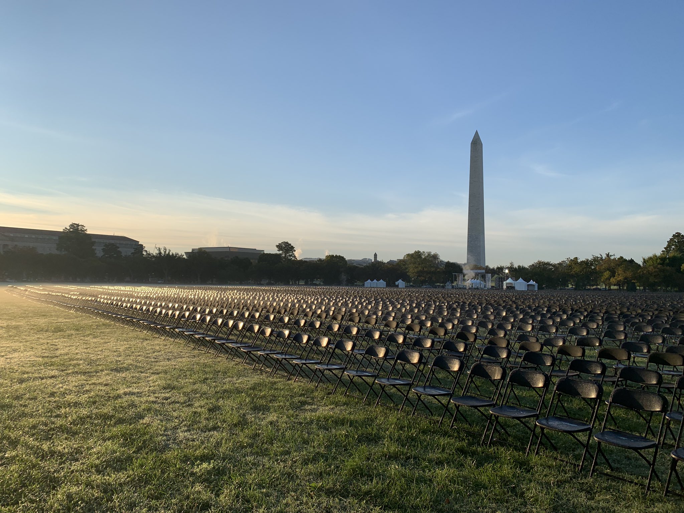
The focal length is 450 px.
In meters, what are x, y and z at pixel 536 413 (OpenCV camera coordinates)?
(1.89, 1.54, 4.36)

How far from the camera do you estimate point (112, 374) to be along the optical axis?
716cm

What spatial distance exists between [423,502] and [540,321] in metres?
9.70

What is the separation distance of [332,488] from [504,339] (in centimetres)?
438

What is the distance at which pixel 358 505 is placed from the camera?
3262mm

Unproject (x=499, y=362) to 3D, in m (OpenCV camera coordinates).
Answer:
(2.35, 1.59, 6.67)

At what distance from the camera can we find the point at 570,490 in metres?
3.53

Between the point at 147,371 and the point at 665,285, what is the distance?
211ft

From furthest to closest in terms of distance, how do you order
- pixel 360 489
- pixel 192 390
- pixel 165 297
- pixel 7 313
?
1. pixel 165 297
2. pixel 7 313
3. pixel 192 390
4. pixel 360 489

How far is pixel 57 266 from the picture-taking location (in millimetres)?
67312

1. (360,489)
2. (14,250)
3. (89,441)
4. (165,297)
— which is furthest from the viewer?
(14,250)

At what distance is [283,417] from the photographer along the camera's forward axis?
5148mm

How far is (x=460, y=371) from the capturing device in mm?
5312

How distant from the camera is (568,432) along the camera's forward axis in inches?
153

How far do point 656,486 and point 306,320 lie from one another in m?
8.56

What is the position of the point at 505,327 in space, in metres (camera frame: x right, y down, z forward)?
(4.41, 1.90, 12.03)

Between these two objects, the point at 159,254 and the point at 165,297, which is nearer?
the point at 165,297

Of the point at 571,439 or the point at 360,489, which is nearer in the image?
the point at 360,489

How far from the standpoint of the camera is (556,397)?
6.31 m

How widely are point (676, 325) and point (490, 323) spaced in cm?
444

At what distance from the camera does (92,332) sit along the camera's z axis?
39.9 feet

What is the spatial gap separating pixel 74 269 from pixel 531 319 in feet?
239

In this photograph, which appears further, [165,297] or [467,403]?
[165,297]
